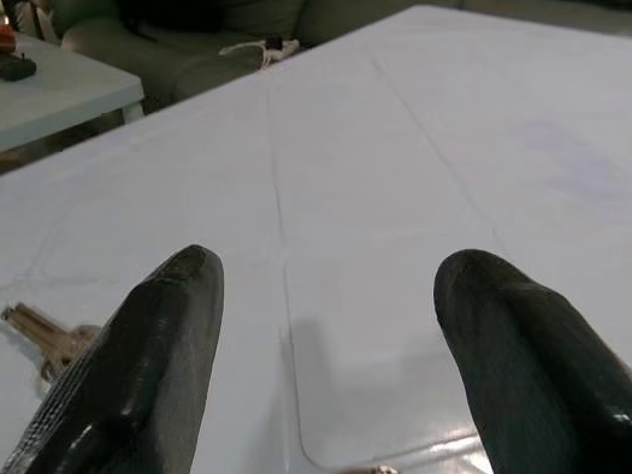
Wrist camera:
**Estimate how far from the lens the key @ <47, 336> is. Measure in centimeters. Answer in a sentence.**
Relative to the camera, the key @ <47, 336> sits at a depth of 16.8 cm.

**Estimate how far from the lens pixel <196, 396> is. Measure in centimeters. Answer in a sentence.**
Relative to the camera, pixel <196, 396> sits at a depth of 7.8 cm.

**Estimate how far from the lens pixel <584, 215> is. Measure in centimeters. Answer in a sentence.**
Relative to the camera, pixel <584, 215> sits at a depth of 25.7 cm.

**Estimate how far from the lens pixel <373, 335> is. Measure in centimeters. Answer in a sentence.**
Relative to the camera, pixel <373, 335> sits at a depth of 18.2 cm.

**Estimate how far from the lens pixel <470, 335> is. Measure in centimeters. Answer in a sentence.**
Relative to the camera, pixel <470, 335> sits at a depth of 8.9 cm.

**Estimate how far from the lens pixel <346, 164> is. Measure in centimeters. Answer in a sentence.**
Relative to the camera, pixel <346, 164> sits at a depth of 29.2 cm.

